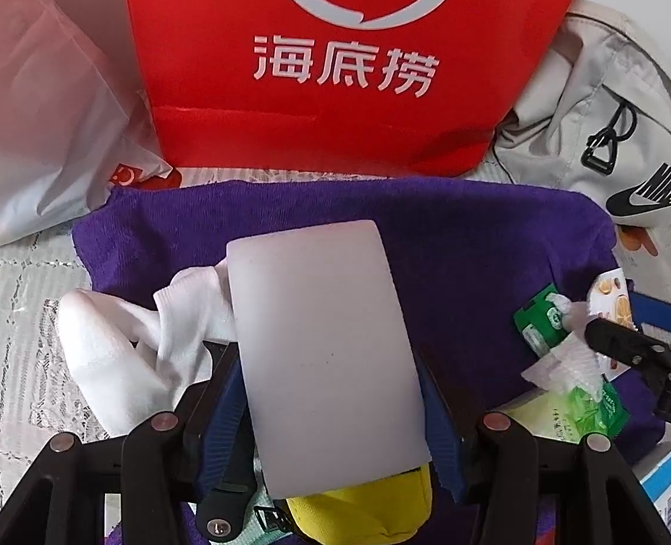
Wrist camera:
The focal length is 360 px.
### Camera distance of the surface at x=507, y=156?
About 278 mm.

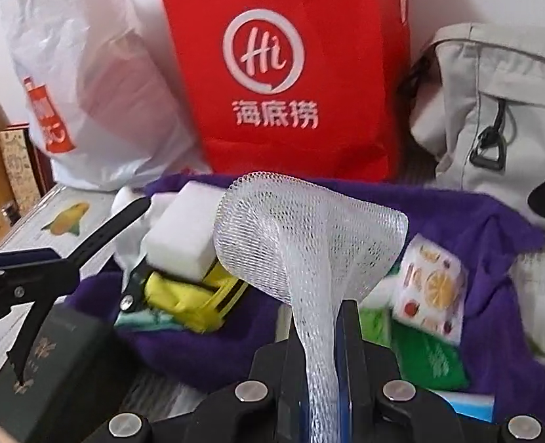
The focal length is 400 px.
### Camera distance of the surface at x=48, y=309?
About 191 mm.

